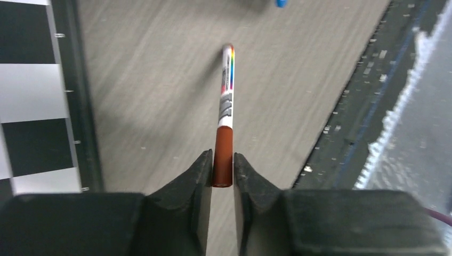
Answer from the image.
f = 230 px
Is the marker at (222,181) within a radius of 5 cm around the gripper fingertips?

yes

